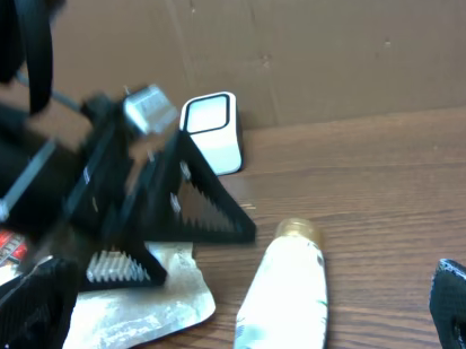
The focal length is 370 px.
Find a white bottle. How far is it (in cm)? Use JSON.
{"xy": [283, 310], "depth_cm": 24.5}
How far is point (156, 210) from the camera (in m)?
0.172
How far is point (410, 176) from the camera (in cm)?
43.6
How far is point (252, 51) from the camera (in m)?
0.614
